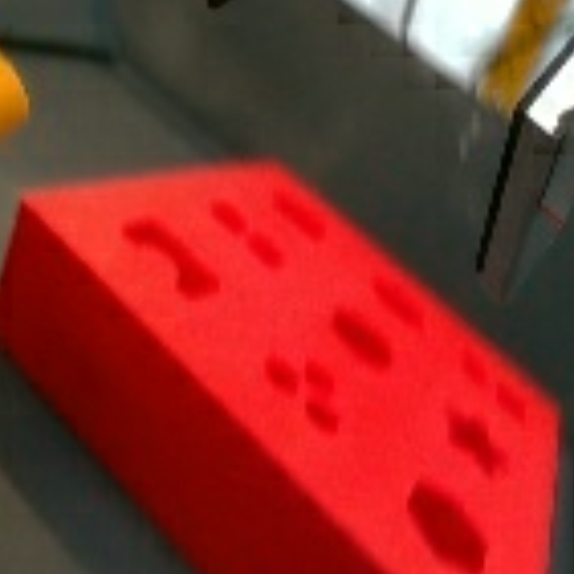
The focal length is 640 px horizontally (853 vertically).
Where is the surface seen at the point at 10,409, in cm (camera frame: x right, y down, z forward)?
(-10.6, 3.5, 25.4)

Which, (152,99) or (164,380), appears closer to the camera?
(164,380)

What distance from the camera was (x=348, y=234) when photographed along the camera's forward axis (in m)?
0.428

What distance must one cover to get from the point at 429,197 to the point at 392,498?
1.055ft

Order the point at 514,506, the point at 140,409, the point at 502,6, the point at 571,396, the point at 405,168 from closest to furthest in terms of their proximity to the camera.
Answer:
1. the point at 140,409
2. the point at 514,506
3. the point at 571,396
4. the point at 405,168
5. the point at 502,6

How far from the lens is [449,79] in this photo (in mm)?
524

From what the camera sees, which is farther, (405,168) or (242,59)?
(242,59)

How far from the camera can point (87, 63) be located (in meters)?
0.572

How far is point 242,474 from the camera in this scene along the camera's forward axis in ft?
0.749

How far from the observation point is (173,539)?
0.246 m

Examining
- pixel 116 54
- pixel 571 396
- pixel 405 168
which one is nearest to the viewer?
pixel 571 396

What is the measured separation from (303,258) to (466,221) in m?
0.216

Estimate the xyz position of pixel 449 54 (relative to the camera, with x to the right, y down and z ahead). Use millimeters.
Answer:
(156, -166, 587)

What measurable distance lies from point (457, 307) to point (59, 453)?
355 mm

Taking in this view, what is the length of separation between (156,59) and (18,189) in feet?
0.893

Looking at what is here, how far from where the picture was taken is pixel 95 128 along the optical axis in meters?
0.477

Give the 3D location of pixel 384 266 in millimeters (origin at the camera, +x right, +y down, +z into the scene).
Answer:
(65, -10, 417)

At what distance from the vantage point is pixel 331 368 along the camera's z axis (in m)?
0.285

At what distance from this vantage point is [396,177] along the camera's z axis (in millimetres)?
536

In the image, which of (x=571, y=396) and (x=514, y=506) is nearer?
(x=514, y=506)

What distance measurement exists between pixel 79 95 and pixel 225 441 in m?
0.347

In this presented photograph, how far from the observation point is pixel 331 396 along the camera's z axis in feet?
0.881

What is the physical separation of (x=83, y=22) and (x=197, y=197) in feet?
1.014
